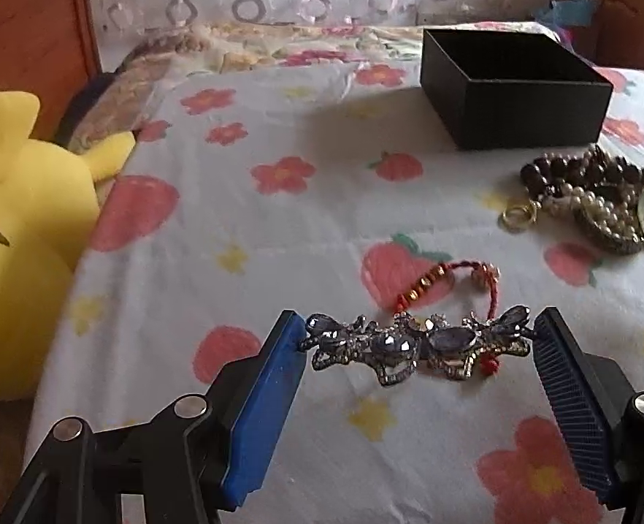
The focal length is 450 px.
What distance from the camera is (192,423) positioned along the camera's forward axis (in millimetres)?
77

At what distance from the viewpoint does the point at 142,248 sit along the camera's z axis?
259 mm

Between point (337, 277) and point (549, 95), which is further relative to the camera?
point (549, 95)

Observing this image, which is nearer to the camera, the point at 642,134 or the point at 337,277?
the point at 337,277

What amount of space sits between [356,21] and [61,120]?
1554 millimetres

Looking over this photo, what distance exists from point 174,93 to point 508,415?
40.7 centimetres

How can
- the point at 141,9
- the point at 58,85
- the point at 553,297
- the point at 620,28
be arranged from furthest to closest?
the point at 141,9
the point at 620,28
the point at 58,85
the point at 553,297

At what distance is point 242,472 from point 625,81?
0.560m

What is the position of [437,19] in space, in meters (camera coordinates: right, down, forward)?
(0.540, -1.215, 1.966)

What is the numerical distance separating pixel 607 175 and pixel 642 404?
25.0 cm

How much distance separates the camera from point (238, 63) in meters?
1.104

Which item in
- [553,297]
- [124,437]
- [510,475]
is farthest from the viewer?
[553,297]

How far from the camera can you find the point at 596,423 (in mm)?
67

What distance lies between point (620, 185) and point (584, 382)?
0.239m

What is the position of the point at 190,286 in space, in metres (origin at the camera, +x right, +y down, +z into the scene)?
(-0.072, 0.014, 0.237)

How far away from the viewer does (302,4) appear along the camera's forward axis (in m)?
1.882

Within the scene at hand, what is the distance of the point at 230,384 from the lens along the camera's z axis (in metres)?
0.093

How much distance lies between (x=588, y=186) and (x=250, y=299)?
8.89 inches

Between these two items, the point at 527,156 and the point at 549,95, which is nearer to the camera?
the point at 549,95

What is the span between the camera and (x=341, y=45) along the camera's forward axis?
4.008ft

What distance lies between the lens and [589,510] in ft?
0.439

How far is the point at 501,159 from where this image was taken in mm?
303

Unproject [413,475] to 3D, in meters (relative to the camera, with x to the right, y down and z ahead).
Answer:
(0.031, 0.084, 0.159)
